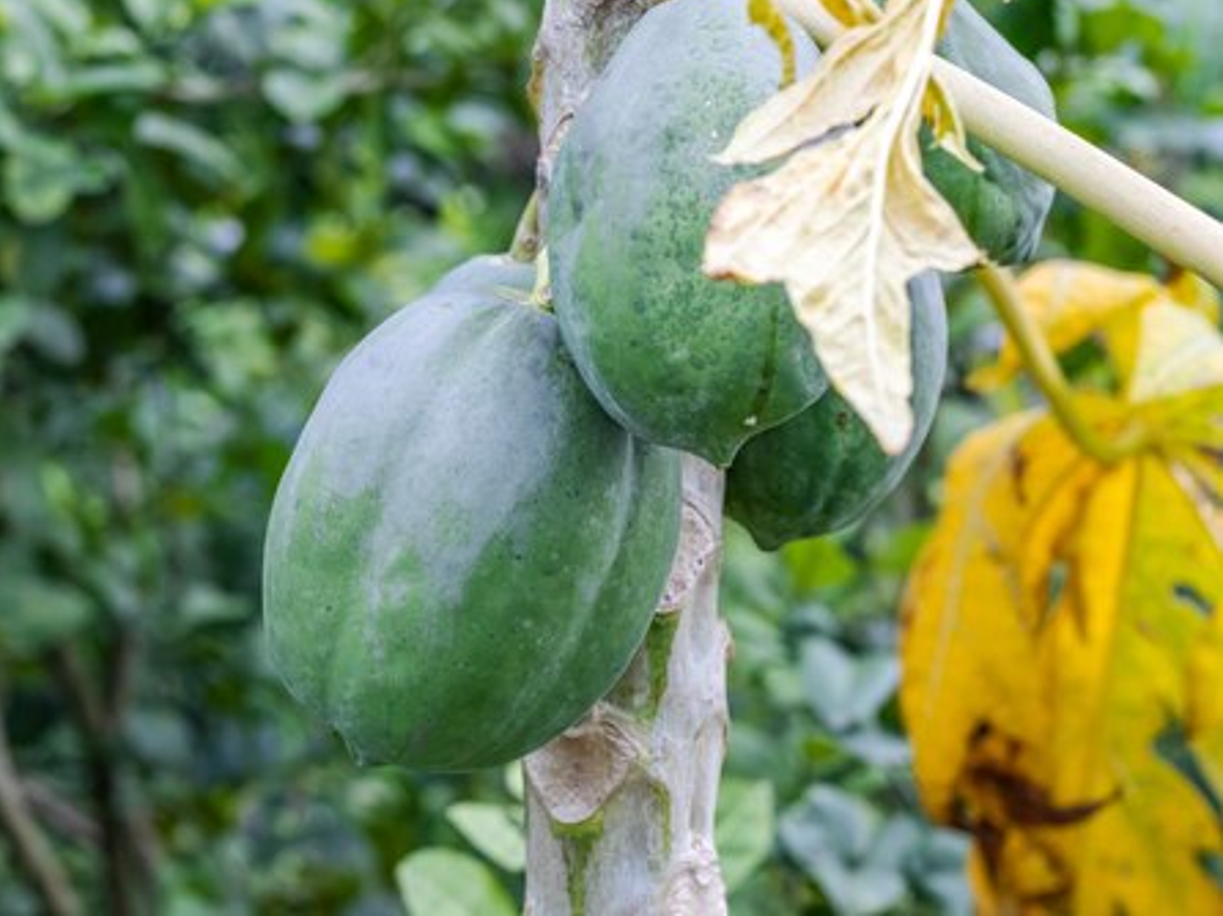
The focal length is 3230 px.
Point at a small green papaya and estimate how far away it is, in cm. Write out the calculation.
Position in the image: (462, 536)
Edges: (423, 766), (511, 267)
Size in the image = √((511 - 423)² + (766 - 267)²) = 507 px
Real size ≈ 17.0 cm
Depth = focal length × real size / size in the image = 3230 × 17.0 / 507 = 108.3 cm
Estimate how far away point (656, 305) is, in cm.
101.4
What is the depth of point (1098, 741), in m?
1.60
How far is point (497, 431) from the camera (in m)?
1.08
